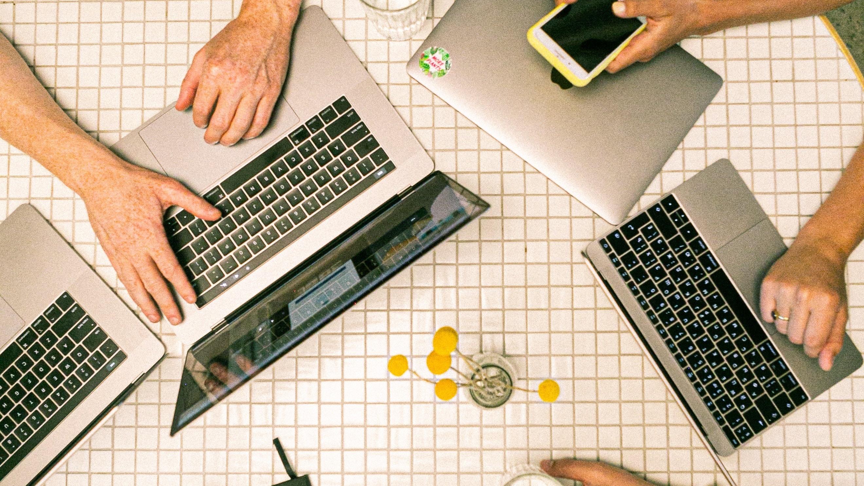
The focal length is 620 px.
At full length, the silver laptop body located at (292, 117) measures close to 0.341 m.
At full length, the laptop lid located at (321, 291) measures close to 0.357 m.
At full length, the laptop keyboard located at (704, 320) measures close to 0.261 m.
Depth-wise, of the silver laptop body located at (292, 117) and the laptop lid located at (321, 291), the nearer is the laptop lid.
In reality, the open silver laptop located at (293, 213) is 0.302 m wide.
The range from the camera to the open silver laptop located at (293, 213) is 0.656 m.
Along the camera's viewing axis, the laptop keyboard located at (704, 320) is 0.656 m out.
